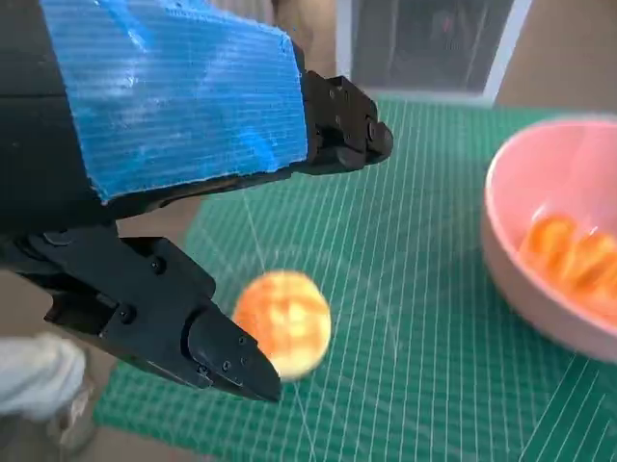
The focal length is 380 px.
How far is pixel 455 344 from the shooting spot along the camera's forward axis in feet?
0.96

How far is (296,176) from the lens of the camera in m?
0.41

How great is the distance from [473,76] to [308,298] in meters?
1.48

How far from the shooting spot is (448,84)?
1.49 meters

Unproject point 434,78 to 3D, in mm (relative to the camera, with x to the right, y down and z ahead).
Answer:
(500, -611, 1479)

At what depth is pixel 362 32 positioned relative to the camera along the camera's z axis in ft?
4.54

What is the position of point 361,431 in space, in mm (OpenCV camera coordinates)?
(37, 137, 259)

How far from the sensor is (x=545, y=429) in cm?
25.2

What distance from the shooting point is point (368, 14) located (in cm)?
133.4

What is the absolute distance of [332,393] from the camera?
277mm

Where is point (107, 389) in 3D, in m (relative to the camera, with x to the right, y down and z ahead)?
(-0.153, 0.120, 0.287)

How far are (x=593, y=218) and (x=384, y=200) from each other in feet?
0.60

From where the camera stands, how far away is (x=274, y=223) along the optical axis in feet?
1.23

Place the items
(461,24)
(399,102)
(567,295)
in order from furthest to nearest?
(461,24) > (399,102) > (567,295)

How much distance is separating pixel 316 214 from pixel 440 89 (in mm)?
1362

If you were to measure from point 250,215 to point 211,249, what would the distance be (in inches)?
2.09

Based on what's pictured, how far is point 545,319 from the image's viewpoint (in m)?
0.23

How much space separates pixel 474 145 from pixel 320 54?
5.504 feet

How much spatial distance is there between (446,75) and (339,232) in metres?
1.36

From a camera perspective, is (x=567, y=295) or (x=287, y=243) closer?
(x=567, y=295)

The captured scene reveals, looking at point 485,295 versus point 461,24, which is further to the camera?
point 461,24

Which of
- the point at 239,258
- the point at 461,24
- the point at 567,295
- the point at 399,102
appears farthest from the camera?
the point at 461,24

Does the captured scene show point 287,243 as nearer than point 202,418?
No
